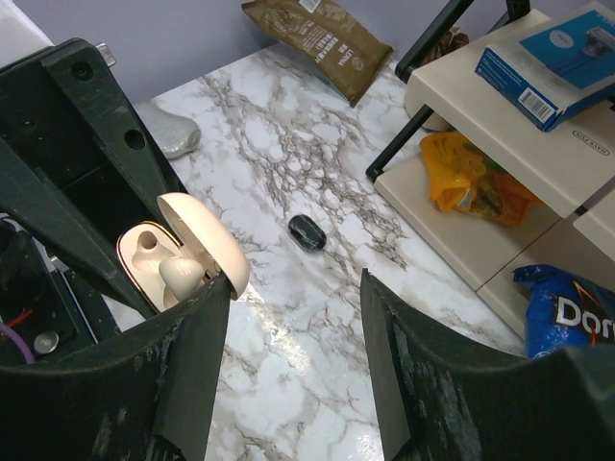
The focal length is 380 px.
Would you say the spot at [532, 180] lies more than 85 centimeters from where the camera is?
No

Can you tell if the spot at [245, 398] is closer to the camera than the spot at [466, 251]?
Yes

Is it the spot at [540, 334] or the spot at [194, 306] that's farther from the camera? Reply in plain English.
Ranking the spot at [540, 334] and the spot at [194, 306] by depth, the farther comes out as the spot at [540, 334].

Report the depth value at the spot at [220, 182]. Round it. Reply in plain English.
The camera sees the spot at [220, 182] at a depth of 63 centimeters.

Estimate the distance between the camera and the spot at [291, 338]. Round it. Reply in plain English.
From the viewpoint of this photo, the spot at [291, 338] is 51 centimeters away.

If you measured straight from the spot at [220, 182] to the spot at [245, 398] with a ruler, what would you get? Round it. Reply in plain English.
Measured point to point, the spot at [220, 182] and the spot at [245, 398] are 34 centimeters apart.

